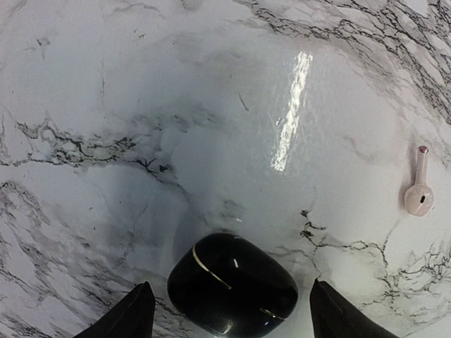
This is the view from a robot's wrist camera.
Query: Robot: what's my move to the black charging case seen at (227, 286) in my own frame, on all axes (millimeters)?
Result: Left 2 millimetres, up 13 millimetres and back 4 millimetres
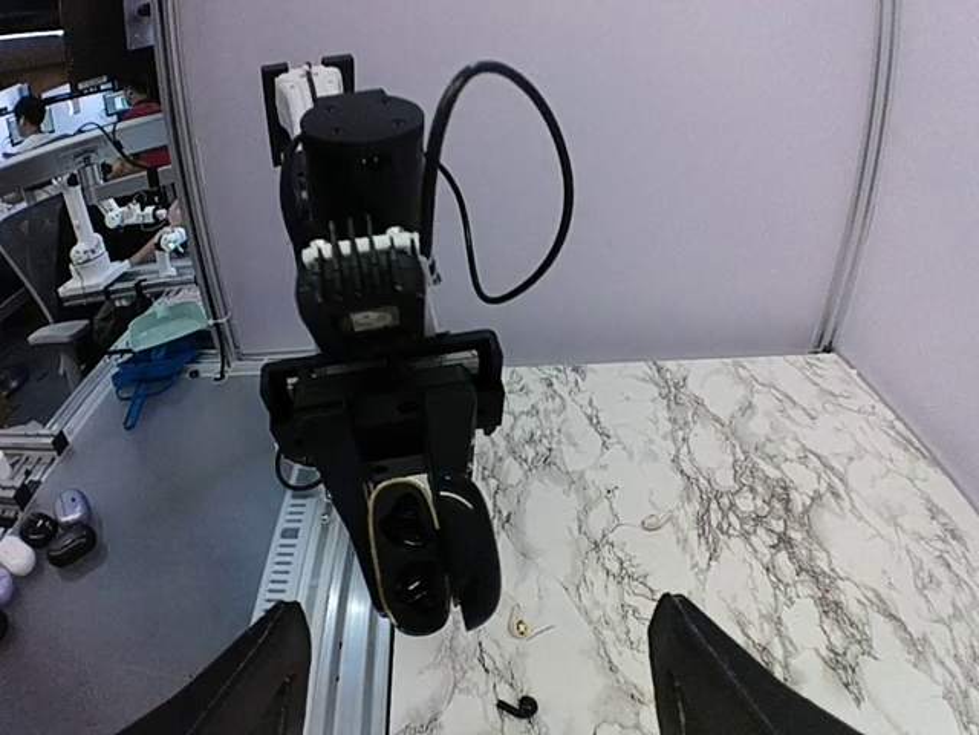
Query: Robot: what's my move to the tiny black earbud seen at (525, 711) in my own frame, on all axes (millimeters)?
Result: Right 36 millimetres, down 292 millimetres and forward 127 millimetres
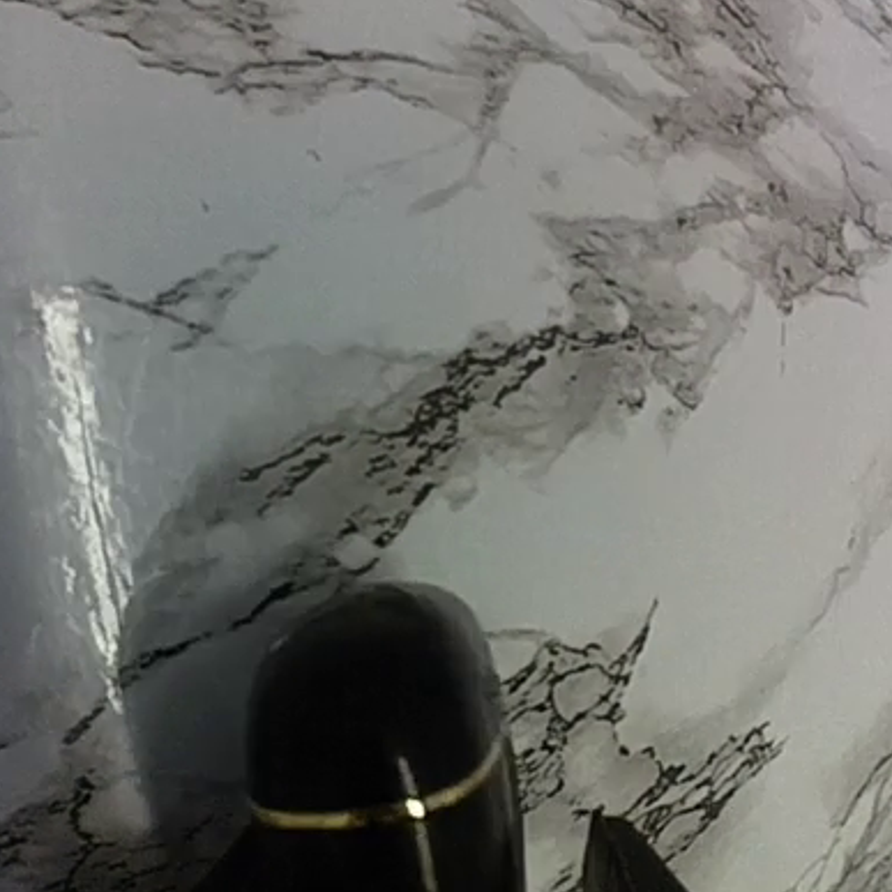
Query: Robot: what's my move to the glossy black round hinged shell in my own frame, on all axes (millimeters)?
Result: Left 6 millimetres, up 25 millimetres and back 10 millimetres
